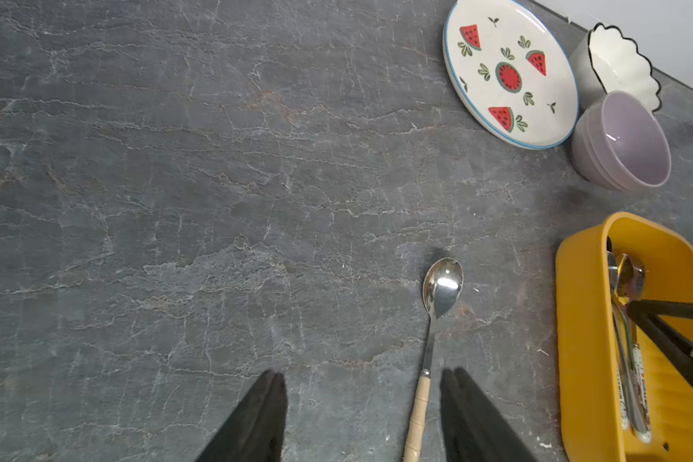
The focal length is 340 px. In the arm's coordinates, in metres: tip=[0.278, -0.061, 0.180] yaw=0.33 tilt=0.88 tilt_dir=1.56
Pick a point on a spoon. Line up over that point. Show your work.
Spoon: pixel (443, 278)
Going straight down, the gripper lands at: (273, 344)
Offset right in the image ≈ 0.152 m
Offset up in the image ≈ 0.051 m
Image right, in the arm's axes = (cos(yaw), sin(yaw)) = (cos(0.33), sin(0.33)) = (0.946, 0.324)
Image up, in the arm's axes = (-sin(yaw), cos(yaw)) = (-0.324, 0.946)
Move = offset right × image right + offset up × image up = 0.152 × (0.946, 0.324) + 0.051 × (-0.324, 0.946) = (0.127, 0.097) m
Target = tip + move = (0.278, -0.061) + (0.127, 0.097) = (0.405, 0.036) m
Length of the move = √(0.127² + 0.097²) = 0.160 m
Lined up to begin with (within 0.02 m)? 0.160 ≥ 0.02, so no
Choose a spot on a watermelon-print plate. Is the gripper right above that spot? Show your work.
Watermelon-print plate: pixel (507, 63)
Going straight down, the gripper lands at: (273, 344)
Offset right in the image ≈ 0.264 m
Offset up in the image ≈ 0.304 m
Image right, in the arm's axes = (cos(yaw), sin(yaw)) = (cos(0.33), sin(0.33)) = (0.946, 0.324)
Image up, in the arm's axes = (-sin(yaw), cos(yaw)) = (-0.324, 0.946)
Move = offset right × image right + offset up × image up = 0.264 × (0.946, 0.324) + 0.304 × (-0.324, 0.946) = (0.151, 0.373) m
Target = tip + move = (0.278, -0.061) + (0.151, 0.373) = (0.429, 0.312) m
Length of the move = √(0.151² + 0.373²) = 0.402 m
Lined up (within 0.02 m)? 0.402 ≥ 0.02, so no
